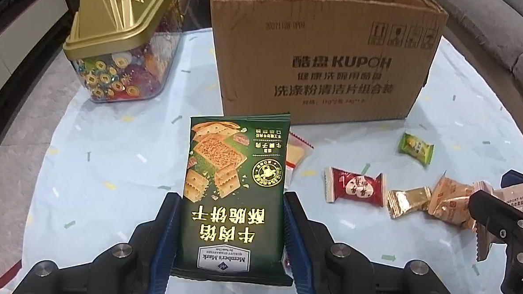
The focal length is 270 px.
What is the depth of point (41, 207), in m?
0.250
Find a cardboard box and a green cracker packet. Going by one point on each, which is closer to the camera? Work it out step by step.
Cardboard box: at (318, 41), depth ≈ 21.9 cm
Green cracker packet: at (232, 201), depth ≈ 11.2 cm
Depths: 11.2 < 21.9
Closer: green cracker packet
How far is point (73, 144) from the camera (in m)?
0.309
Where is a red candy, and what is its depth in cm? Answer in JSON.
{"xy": [340, 184], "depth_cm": 23.5}
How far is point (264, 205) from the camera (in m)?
0.110
